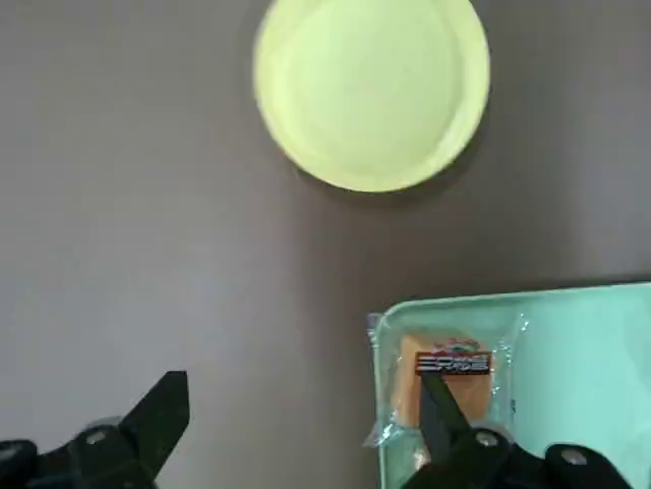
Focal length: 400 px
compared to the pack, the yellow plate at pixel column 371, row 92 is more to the left in this shot.
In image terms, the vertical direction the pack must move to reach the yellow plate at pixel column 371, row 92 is up.
